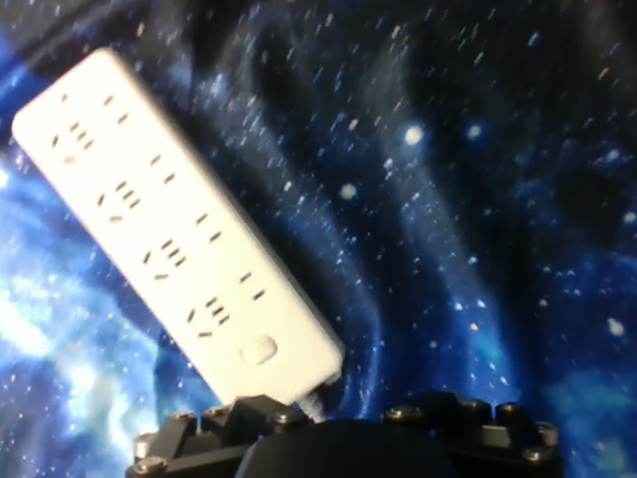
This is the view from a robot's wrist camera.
What width must the gripper clear to close on the strip? [centimeters]

7.7 cm.

Could you tell me how long the strip is in the real world? [centimeters]

22.7 cm.

Could you estimate how far the small pale button is from the camera? [centimeters]

34.7 cm.

